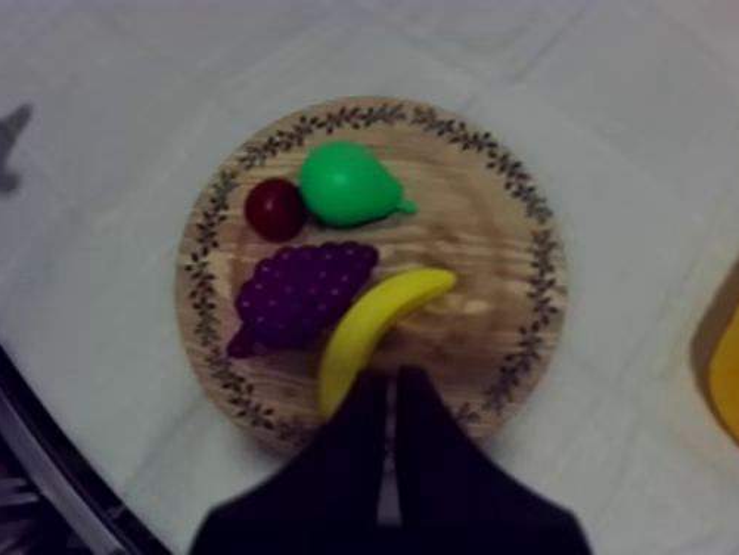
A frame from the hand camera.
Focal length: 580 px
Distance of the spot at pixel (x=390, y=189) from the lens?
That's 438mm.

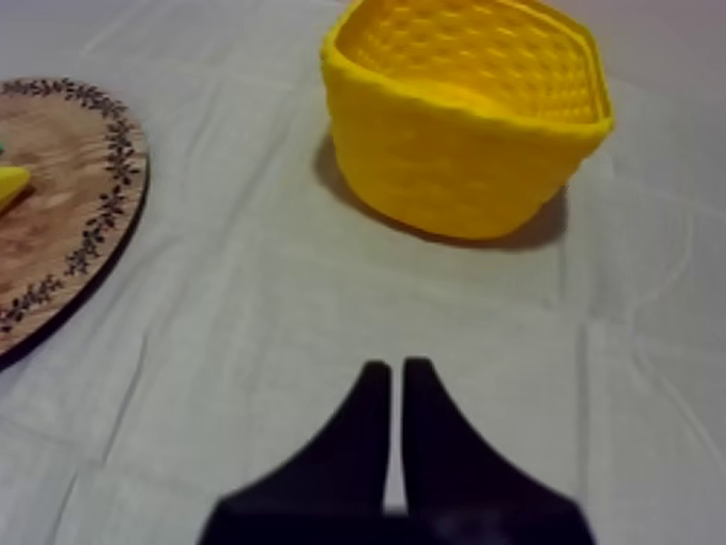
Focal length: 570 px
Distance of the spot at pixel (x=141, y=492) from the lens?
That's 238mm.

